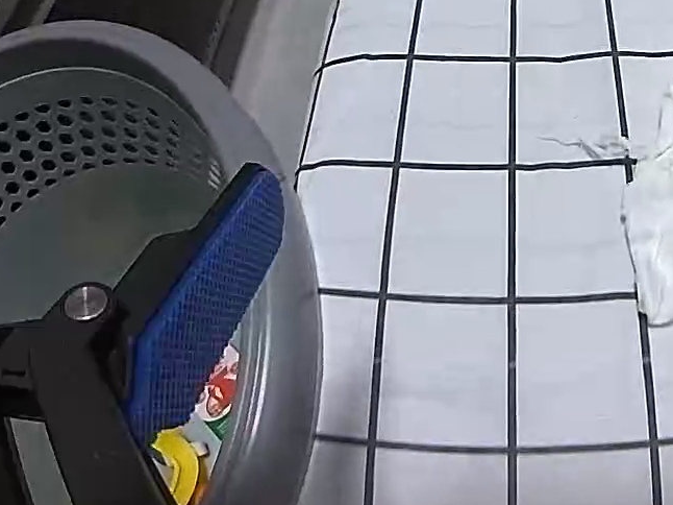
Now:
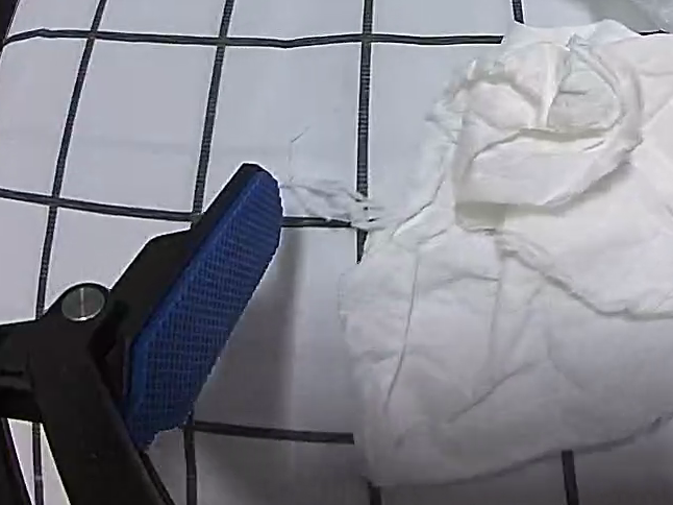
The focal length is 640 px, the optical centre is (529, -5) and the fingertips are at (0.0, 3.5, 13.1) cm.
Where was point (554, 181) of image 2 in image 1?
out of view
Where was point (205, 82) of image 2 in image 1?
[505, 85]
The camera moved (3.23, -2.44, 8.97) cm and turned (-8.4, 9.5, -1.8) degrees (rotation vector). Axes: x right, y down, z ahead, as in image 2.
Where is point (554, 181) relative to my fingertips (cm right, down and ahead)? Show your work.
Match in image 1: out of view, so can't triangulate
Depth ≈ 12.0 cm
Right of the camera = (x - centre x) * depth / focal length = (554 - 529) * 12.0 / 640 = 0.5 cm
Down from the camera = (y - centre y) * depth / focal length = (181 - (-5)) * 12.0 / 640 = 3.5 cm
Offset = (right, down, depth) - fingertips = (0.5, 3.5, 12.0) - (0.0, 3.5, 13.1) = (0.5, 0.0, -1.1) cm
If I closed now, would that point be between the fingertips? yes
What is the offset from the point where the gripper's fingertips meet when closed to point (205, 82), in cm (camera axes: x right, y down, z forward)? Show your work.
Match in image 1: (505, 85)
Lens distortion: too large to triangulate
Depth ≈ 14.3 cm
Right of the camera ≈ -8.0 cm
Down from the camera ≈ 2.2 cm
Offset = (right, down, depth) - fingertips = (-8.0, 2.2, 14.3) - (0.0, 3.5, 13.1) = (-8.0, -1.3, 1.2) cm
If I closed now, would that point be between the fingertips? no
